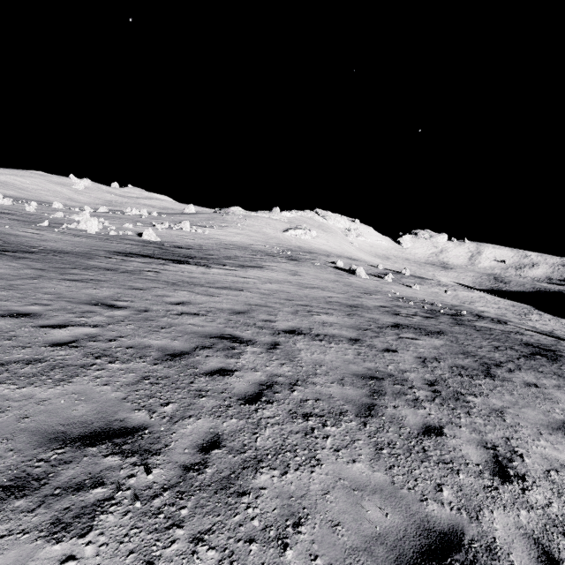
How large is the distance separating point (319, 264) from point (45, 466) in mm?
35054

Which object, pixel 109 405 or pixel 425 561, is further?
pixel 109 405

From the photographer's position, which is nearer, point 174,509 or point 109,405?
point 174,509

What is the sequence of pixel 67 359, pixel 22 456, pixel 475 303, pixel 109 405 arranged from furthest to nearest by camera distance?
1. pixel 475 303
2. pixel 67 359
3. pixel 109 405
4. pixel 22 456

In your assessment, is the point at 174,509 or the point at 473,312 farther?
the point at 473,312

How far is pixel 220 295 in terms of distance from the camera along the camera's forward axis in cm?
1222

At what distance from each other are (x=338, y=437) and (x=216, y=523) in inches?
88.2

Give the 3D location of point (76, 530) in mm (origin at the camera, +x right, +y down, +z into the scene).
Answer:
(-1883, 2262, 2580)

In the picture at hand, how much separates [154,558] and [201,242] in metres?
36.2

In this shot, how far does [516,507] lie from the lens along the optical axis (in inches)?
150

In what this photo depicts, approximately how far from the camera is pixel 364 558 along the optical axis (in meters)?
2.79

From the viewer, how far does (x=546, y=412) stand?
22.5 ft

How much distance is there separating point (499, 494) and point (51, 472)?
224 inches

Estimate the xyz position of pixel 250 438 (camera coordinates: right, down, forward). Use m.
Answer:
(-0.47, 2.27, 4.11)

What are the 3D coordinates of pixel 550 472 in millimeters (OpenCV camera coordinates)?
(4453, 3162, 4695)

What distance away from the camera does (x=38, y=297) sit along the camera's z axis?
8.12 metres

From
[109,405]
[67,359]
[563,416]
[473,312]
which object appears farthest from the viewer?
[473,312]

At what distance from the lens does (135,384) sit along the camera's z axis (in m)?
4.86

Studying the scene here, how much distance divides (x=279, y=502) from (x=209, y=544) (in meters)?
0.85

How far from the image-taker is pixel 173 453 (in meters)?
3.61

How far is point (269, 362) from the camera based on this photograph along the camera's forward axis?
21.9 ft

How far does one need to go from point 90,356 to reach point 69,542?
3.64 metres

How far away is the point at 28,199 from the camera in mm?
65750
